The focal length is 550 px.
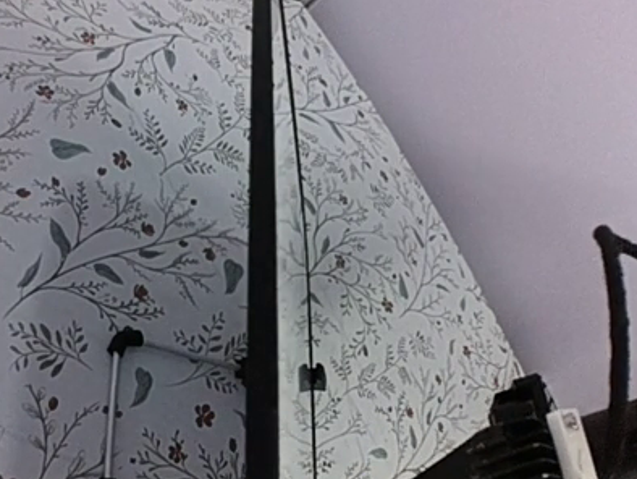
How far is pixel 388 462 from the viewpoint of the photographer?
46.3 centimetres

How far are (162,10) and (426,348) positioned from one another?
1.519 ft

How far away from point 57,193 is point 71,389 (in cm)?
13.5

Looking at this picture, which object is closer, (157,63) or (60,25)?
(60,25)

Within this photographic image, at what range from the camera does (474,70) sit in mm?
775

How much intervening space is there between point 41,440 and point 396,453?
324mm

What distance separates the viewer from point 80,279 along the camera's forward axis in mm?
327

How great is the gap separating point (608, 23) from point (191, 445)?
0.727 metres

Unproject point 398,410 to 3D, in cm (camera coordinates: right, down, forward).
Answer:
(7.9, 16.2, 50.8)

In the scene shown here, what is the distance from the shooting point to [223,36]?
23.59 inches

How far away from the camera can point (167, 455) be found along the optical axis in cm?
31.4

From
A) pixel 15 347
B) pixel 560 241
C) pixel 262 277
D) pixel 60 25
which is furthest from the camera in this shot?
pixel 560 241

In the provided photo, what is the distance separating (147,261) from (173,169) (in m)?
0.096

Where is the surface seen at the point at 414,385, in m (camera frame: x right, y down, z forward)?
(0.100, 0.148, 0.547)

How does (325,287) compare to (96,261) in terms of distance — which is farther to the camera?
(325,287)

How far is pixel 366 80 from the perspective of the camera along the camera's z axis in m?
0.867

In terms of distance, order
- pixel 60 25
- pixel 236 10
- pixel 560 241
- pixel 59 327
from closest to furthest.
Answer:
pixel 59 327 < pixel 60 25 < pixel 236 10 < pixel 560 241

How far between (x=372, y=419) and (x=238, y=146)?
28.2 cm

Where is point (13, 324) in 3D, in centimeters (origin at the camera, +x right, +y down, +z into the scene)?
(-17.4, 4.7, 28.0)

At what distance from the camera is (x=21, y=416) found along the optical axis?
0.257 metres

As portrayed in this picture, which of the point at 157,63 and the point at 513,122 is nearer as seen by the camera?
the point at 157,63

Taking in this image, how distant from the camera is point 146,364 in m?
0.334

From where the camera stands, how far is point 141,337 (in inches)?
13.26
